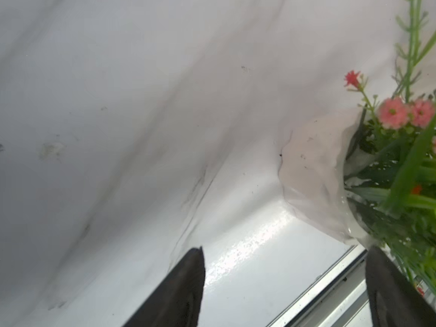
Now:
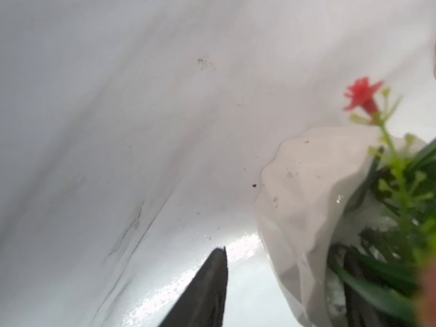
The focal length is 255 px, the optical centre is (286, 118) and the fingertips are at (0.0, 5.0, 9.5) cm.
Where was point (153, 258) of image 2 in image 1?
[214, 207]
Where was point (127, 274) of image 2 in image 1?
[196, 217]
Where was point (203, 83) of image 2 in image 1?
[245, 83]
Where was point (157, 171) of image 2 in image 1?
[216, 143]
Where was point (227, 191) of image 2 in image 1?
[263, 159]
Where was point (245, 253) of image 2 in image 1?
[276, 206]
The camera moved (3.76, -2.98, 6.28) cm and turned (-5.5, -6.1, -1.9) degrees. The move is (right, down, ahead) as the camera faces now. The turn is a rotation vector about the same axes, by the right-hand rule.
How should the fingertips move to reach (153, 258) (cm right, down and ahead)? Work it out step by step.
In image 1: (214, 207)
Lens distortion: small
With the camera's turn undone = (214, 207) rotated by (5.5, 6.1, 1.9) degrees = (242, 177)
Disparity in x = 242 - 153 = 89 px
Pixels from centre = 242 - 286 = -44 px
Depth = (focal length * move right - pixels from centre * move ahead) / disparity = (255 * 3.76 - (-44) * 6.28) / 89 = (958.8 - (-276.32)) / 89 = 1235.12 / 89 = 13.9 cm
Right of the camera ~ -7.3 cm
Down from the camera ~ 7.2 cm
Offset = (right, down, depth) - fingertips = (-7.3, 7.2, 13.9) - (0.0, 5.0, 9.5) = (-7.3, 2.2, 4.4) cm
If I closed now, would that point be between the fingertips? no
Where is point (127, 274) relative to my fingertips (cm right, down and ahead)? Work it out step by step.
In image 1: (196, 217)
Lens distortion: small
With the camera's turn undone = (196, 217) rotated by (5.5, 6.1, 1.9) degrees = (225, 185)
Disparity in x = 225 - 127 = 98 px
Pixels from centre = 225 - 286 = -61 px
Depth = (focal length * move right - pixels from centre * move ahead) / disparity = (255 * 3.76 - (-61) * 6.28) / 98 = (958.8 - (-383.08)) / 98 = 1341.88 / 98 = 13.7 cm
Right of the camera ~ -8.6 cm
Down from the camera ~ 7.8 cm
Offset = (right, down, depth) - fingertips = (-8.6, 7.8, 13.7) - (0.0, 5.0, 9.5) = (-8.6, 2.8, 4.2) cm
If I closed now, would that point be between the fingertips? no
